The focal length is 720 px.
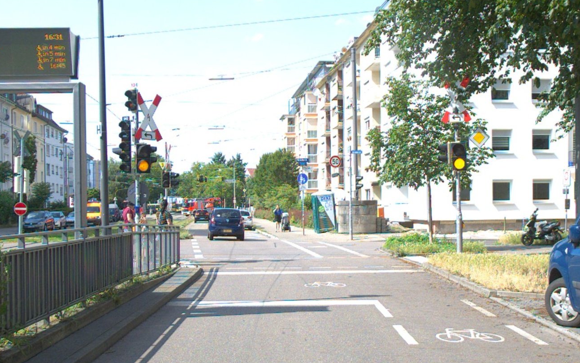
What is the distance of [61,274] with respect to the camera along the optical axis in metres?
8.07

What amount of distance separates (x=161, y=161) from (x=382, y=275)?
2241 centimetres

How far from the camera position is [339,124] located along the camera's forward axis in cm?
6866

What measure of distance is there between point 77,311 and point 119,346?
970mm

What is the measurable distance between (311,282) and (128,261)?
4184 mm

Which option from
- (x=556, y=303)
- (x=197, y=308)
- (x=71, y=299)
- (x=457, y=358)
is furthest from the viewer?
(x=197, y=308)

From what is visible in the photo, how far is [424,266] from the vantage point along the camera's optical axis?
17.6 m

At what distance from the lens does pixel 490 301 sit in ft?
37.6

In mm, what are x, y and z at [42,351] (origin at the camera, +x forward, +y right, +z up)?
(6882, -2352, -1541)

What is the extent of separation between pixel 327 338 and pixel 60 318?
301cm

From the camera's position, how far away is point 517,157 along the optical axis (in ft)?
137

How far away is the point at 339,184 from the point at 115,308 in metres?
59.0

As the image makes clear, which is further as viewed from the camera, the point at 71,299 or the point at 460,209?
the point at 460,209

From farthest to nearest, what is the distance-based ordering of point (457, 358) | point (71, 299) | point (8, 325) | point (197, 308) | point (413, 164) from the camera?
point (413, 164) > point (197, 308) > point (71, 299) > point (457, 358) > point (8, 325)

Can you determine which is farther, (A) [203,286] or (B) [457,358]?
(A) [203,286]

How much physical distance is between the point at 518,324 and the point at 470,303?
1980 millimetres

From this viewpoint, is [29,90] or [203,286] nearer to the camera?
[29,90]

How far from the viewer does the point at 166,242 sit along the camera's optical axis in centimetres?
1541

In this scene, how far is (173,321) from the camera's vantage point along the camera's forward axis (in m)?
9.67

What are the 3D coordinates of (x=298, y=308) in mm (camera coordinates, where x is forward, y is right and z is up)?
(10734, 126, -1799)

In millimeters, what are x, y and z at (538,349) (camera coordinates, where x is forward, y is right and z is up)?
(7698, 2688, -1726)

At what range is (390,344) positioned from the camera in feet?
26.1

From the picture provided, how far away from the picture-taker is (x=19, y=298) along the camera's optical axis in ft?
22.2
